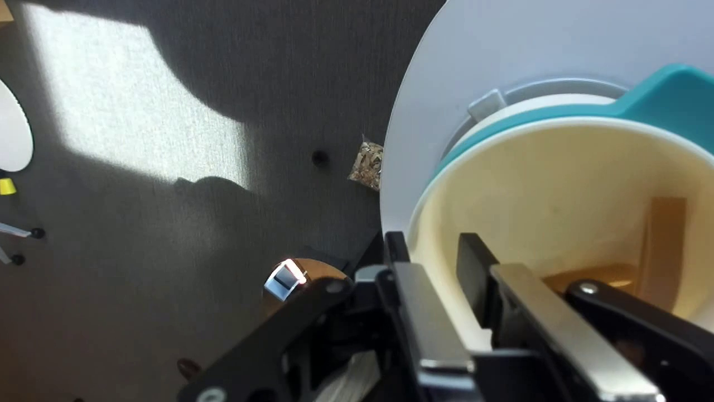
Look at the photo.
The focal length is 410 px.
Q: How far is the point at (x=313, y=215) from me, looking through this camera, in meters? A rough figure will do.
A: The camera is 1.82 m from the point at (x=313, y=215).
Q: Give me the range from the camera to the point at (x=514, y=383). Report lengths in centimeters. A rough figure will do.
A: Close to 8 cm.
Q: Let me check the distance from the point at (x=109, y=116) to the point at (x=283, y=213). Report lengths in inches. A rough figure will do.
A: Approximately 40 in.
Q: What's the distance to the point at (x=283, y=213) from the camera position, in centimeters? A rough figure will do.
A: About 188 cm.
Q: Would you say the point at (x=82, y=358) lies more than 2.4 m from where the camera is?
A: Yes.
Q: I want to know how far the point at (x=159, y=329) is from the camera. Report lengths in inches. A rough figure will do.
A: 105 in.
